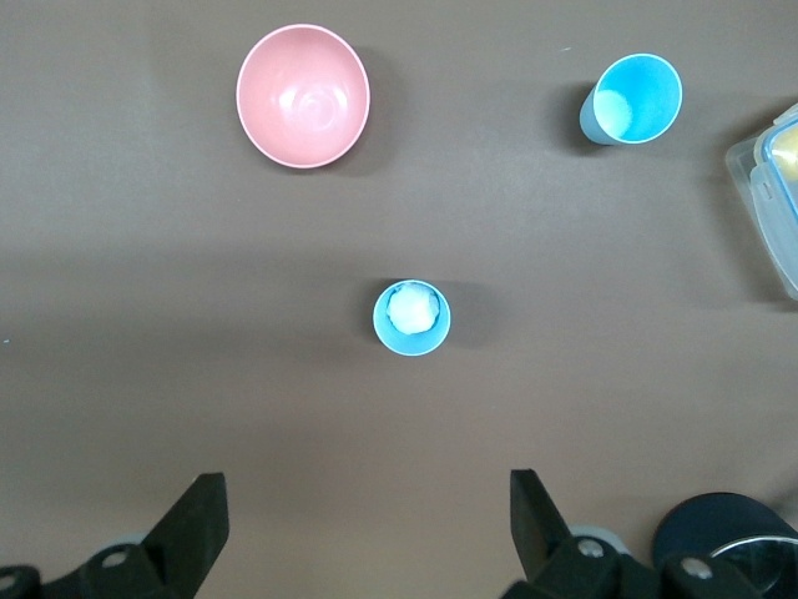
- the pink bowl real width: 13.2 cm
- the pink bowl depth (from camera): 50.6 cm
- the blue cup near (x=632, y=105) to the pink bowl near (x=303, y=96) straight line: 34.0 cm
